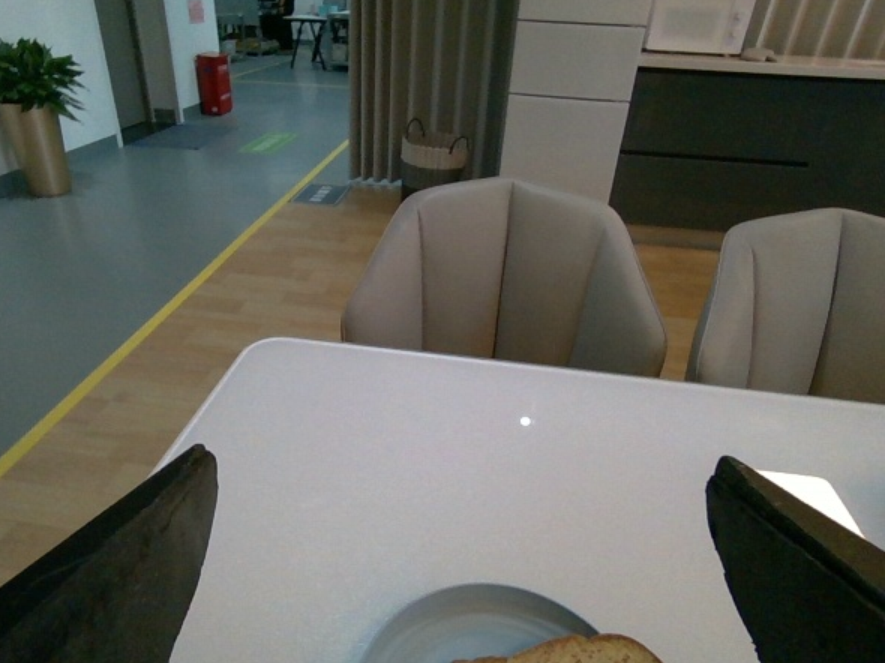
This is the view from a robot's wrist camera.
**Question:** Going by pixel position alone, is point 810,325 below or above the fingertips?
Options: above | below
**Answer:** above

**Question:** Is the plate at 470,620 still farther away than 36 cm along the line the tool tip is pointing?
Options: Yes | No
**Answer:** No

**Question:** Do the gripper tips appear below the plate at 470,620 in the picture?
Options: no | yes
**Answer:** no

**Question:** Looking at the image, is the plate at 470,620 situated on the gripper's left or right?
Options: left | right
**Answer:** right

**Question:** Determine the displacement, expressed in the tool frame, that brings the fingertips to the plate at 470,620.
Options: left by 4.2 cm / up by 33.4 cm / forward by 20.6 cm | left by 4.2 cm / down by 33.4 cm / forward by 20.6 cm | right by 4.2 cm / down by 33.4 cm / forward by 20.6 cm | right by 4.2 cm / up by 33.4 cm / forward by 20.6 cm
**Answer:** right by 4.2 cm / down by 33.4 cm / forward by 20.6 cm

